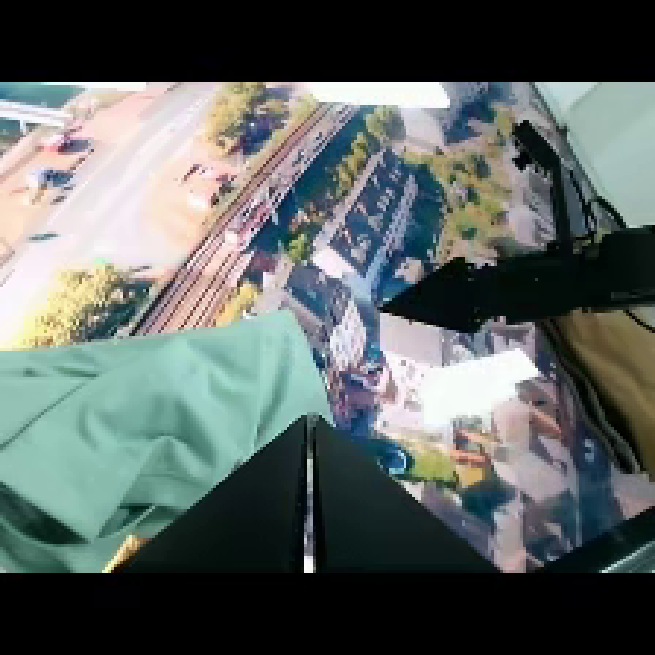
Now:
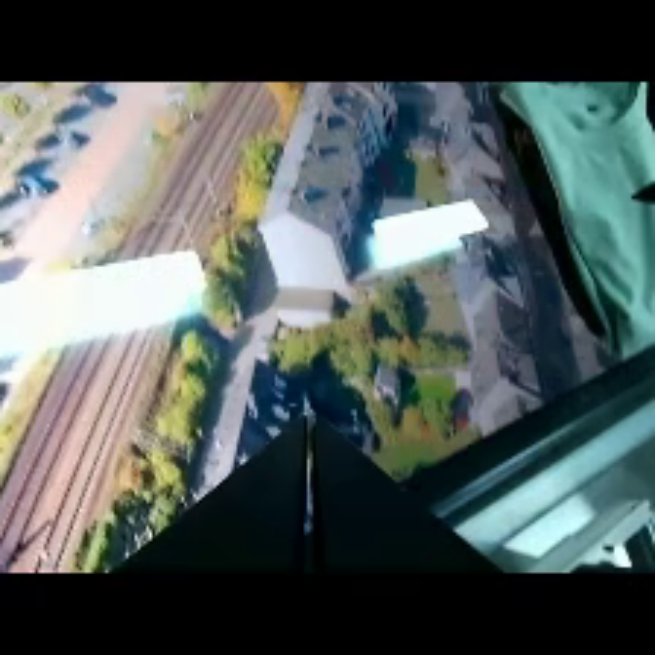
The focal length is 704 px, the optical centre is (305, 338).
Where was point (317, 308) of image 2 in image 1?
hidden
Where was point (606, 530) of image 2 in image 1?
out of view
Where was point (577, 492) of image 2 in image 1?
out of view
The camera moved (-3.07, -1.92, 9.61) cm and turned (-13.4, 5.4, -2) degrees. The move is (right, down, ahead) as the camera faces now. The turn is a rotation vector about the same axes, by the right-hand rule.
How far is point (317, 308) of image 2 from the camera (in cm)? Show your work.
Same point in image 1: hidden, so can't triangulate
Depth ≈ 59.9 cm
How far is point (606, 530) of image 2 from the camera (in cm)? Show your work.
Same point in image 1: out of view, so can't triangulate
Depth ≈ 74.5 cm
